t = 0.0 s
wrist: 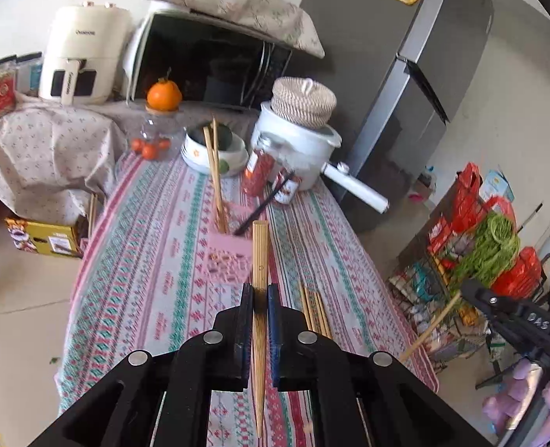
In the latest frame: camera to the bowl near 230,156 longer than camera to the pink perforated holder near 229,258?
Yes.
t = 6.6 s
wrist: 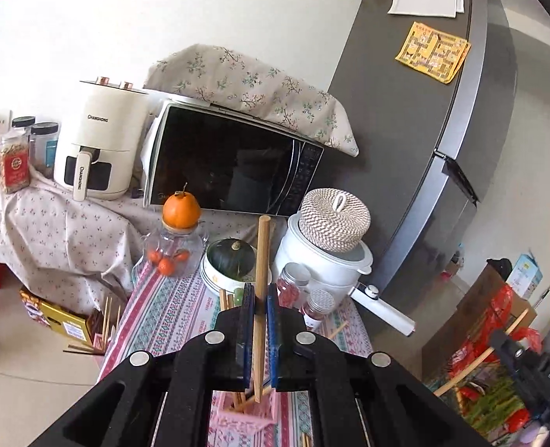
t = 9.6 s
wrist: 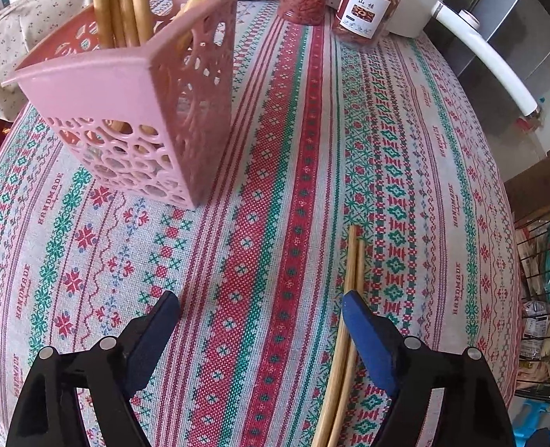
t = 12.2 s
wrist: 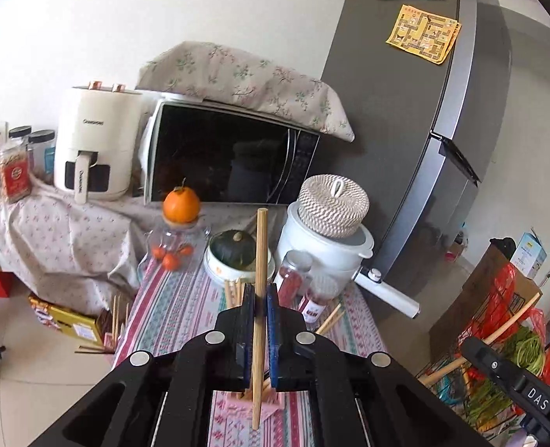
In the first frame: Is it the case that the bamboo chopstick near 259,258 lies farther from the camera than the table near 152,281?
No.
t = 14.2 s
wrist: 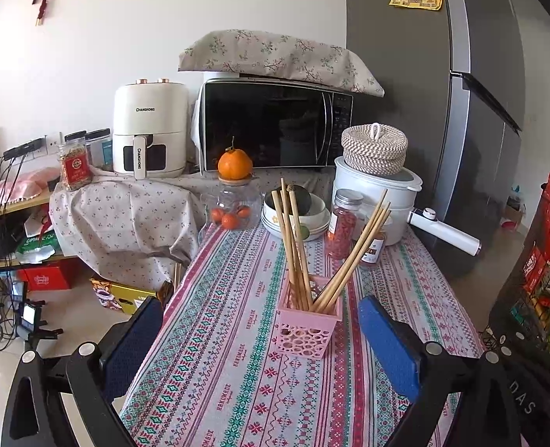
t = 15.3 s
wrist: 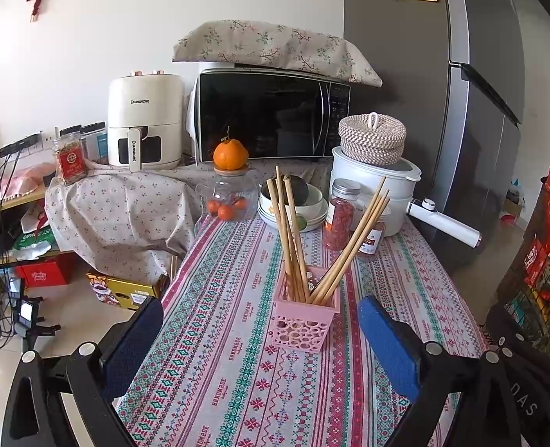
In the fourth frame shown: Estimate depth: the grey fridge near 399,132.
Around 62.8 cm.
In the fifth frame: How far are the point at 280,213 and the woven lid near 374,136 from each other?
Around 36.7 cm.
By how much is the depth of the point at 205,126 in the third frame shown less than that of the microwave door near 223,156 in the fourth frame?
47.2 cm.
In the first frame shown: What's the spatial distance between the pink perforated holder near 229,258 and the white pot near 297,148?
Around 34.7 cm.
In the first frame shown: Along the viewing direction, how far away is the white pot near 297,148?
Around 55.6 cm.
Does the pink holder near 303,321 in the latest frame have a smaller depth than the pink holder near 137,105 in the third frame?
No.
